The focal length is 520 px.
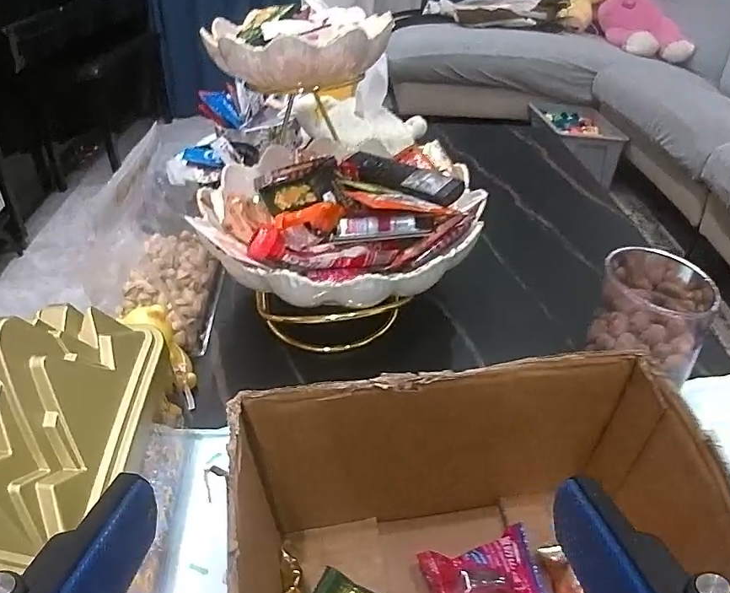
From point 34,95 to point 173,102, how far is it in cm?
96.8

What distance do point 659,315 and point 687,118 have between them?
120.6 centimetres

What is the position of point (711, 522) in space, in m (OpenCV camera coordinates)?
(0.178, 0.111, 0.202)

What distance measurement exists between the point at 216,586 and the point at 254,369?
214mm

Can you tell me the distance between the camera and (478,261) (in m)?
0.611

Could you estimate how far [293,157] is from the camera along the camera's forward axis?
1.911ft

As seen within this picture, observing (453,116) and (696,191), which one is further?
(453,116)

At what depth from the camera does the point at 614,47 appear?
6.010ft

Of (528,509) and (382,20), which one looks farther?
(382,20)

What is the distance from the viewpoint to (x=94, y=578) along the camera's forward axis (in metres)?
0.074

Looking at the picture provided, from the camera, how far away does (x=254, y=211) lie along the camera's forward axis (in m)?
0.470

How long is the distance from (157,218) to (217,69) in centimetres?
208.1

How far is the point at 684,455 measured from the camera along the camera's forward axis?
0.758 ft

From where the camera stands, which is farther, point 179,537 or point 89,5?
point 89,5

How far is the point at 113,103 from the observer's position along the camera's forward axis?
5.588ft

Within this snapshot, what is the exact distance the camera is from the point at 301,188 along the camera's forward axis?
21.24 inches

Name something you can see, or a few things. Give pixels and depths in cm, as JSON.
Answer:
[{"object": "cardboard box", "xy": [469, 505], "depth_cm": 33.9}]

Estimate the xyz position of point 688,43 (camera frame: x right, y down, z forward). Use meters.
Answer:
(1.349, -1.086, 1.676)
